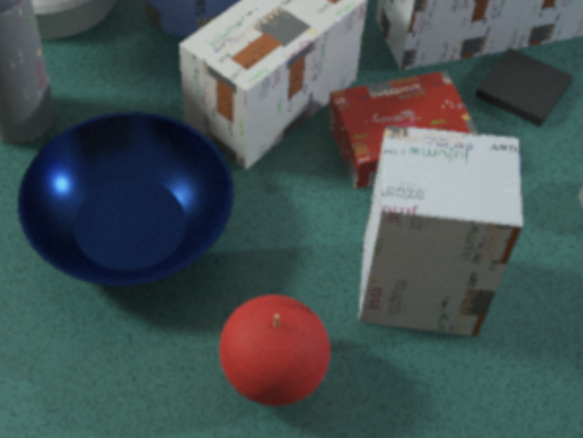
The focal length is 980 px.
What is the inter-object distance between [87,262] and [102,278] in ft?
0.079

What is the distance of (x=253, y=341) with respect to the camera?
55.4 centimetres

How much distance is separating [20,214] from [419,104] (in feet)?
0.936

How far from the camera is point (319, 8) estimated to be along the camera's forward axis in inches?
26.58

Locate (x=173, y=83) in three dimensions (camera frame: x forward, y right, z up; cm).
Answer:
(74.1, -9.0, 10.3)

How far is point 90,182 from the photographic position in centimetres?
67.3

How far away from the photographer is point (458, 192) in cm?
54.0

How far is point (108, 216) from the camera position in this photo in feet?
2.171

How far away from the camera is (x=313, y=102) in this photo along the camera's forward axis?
2.350 feet

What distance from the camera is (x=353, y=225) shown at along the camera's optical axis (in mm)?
672

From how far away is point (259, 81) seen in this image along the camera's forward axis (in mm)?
634

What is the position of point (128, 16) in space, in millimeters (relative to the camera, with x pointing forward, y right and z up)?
(781, -131, 163)

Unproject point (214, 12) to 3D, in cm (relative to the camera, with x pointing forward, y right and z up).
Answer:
(74.5, -5.9, 15.8)

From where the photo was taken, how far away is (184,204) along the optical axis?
0.669 meters
